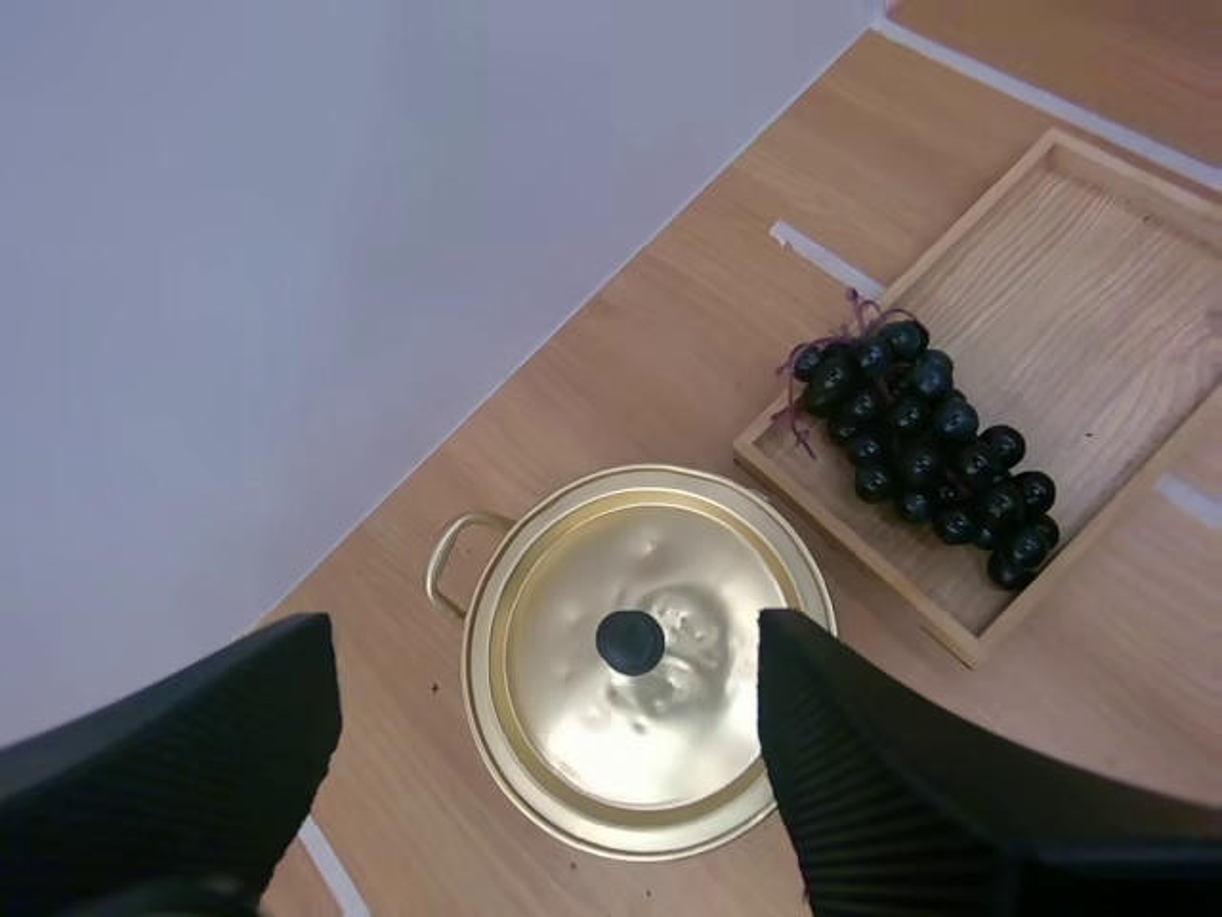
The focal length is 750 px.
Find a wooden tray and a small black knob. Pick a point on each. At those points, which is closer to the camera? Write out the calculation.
Wooden tray: pixel (1072, 295), depth ≈ 40.0 cm
Small black knob: pixel (631, 640), depth ≈ 30.5 cm
Depths: 30.5 < 40.0
Answer: small black knob
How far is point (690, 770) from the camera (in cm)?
30.9
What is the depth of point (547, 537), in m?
0.362
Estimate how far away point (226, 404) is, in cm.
34.2
